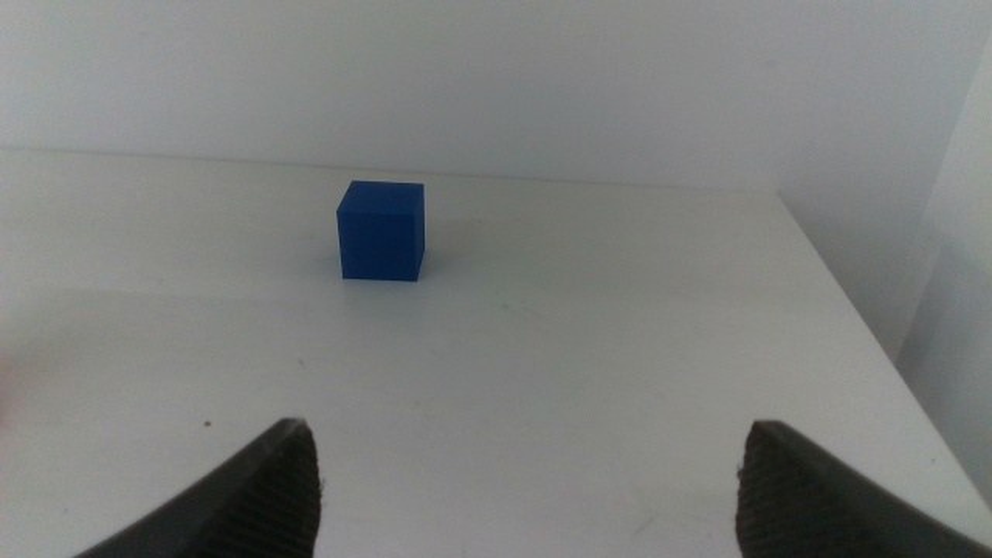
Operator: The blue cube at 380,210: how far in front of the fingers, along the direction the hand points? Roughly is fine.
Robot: Approx. 33 centimeters.
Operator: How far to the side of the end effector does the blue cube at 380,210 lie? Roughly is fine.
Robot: 8 centimeters to the left.
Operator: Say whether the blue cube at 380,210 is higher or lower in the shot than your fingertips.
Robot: Higher.
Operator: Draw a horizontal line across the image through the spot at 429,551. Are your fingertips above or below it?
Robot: Above.
